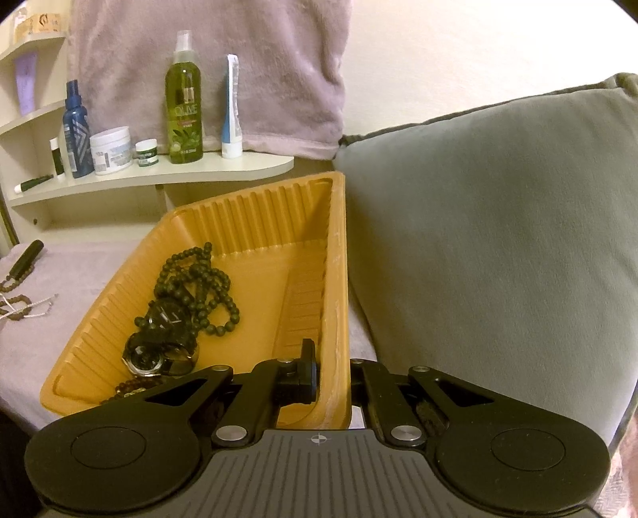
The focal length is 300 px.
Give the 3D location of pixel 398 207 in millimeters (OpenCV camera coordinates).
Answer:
(63, -54, 230)

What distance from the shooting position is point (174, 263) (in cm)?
28.1

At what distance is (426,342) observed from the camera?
0.202 meters

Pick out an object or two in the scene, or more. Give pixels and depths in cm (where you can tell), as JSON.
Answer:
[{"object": "grey cushion", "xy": [499, 239], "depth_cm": 16.0}, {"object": "lilac towel", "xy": [244, 59], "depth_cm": 29.5}, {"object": "dark bead necklace", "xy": [195, 283]}, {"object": "orange tray", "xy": [337, 279], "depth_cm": 12.6}, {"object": "wristwatch", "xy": [160, 355], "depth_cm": 19.1}]

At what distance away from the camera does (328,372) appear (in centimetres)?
8.7

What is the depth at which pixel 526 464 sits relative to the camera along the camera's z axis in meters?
0.039

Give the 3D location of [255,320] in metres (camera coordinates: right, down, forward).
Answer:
(-0.050, 0.036, 0.223)

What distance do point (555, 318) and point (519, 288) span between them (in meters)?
0.030

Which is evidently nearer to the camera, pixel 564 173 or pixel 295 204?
pixel 564 173

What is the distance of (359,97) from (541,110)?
0.969ft

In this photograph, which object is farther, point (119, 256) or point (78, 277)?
point (119, 256)

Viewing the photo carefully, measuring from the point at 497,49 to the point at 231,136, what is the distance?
1.483ft

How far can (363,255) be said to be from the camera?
0.890 ft

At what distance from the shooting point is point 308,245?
12.26 inches

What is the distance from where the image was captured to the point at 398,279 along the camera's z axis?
22.7 cm

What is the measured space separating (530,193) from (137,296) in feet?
1.021

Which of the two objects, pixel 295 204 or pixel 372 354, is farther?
pixel 295 204

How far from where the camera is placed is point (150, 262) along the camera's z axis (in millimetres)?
258
